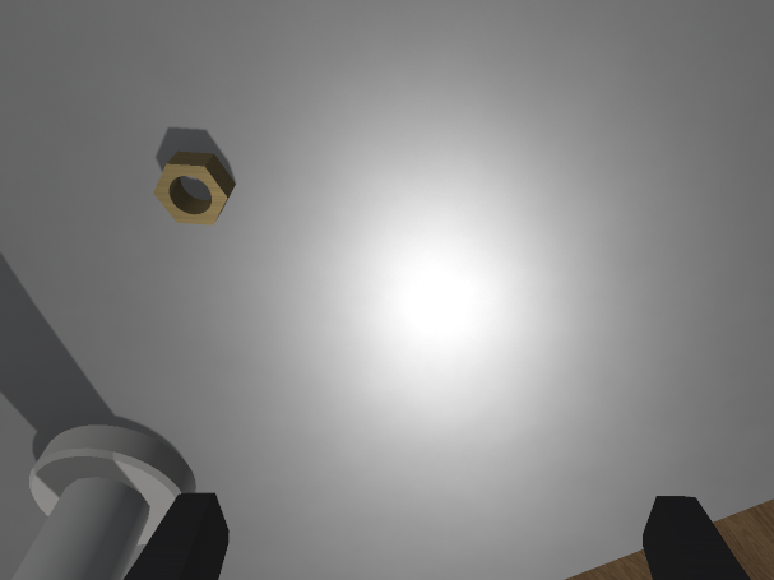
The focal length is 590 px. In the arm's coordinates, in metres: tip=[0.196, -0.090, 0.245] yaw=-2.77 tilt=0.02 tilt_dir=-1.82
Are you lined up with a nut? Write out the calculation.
Nut: at (184, 200)
Going straight down, the gripper lands at: (426, 171)
Error right in the picture ≈ -0.102 m
Error up in the picture ≈ -0.008 m
Picture right, in the arm's axes = (cos(yaw), sin(yaw)) = (cos(-2.77), sin(-2.77)) = (-0.932, -0.363)
Picture up, in the arm's axes = (-sin(yaw), cos(yaw)) = (0.363, -0.932)
Move = error right × picture right + error up × picture up = -0.102 × (-0.932, -0.363) + (-0.008) × (0.363, -0.932) = (0.092, 0.044) m
Target = tip + move = (0.196, -0.090) + (0.092, 0.044) = (0.288, -0.046) m
Length of the move = √(0.092² + 0.044²) = 0.102 m
Lined up (within 0.02 m)? 0.102 ≥ 0.02, so no
